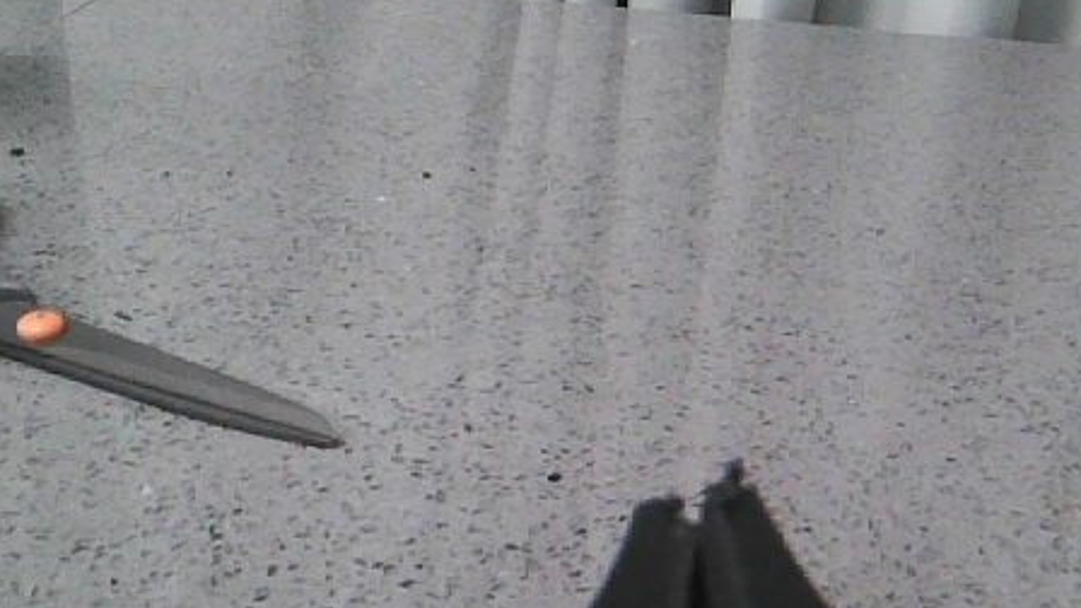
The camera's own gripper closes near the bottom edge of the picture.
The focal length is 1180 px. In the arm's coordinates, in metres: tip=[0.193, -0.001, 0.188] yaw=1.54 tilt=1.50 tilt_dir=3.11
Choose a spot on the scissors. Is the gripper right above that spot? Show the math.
Scissors: at (68, 341)
Spot straight below the gripper: below the picture
Error right in the picture ≈ -0.143 m
Error up in the picture ≈ 0.154 m
Picture right, in the arm's axes = (cos(yaw), sin(yaw)) = (cos(1.54), sin(1.54)) = (0.031, 1.000)
Picture up, in the arm's axes = (-sin(yaw), cos(yaw)) = (-1.000, 0.031)
Move = error right * picture right + error up * picture up = -0.143 * (0.031, 1.000) + 0.154 * (-1.000, 0.031) = (-0.158, -0.138) m
Goal = tip + move = (0.193, -0.001) + (-0.158, -0.138) = (0.035, -0.139) m
Distance to move = sqrt((-0.158)^2 + (-0.138)^2) = 0.210 m
Lined up (within 0.02 m)? 0.210 >= 0.02, so no
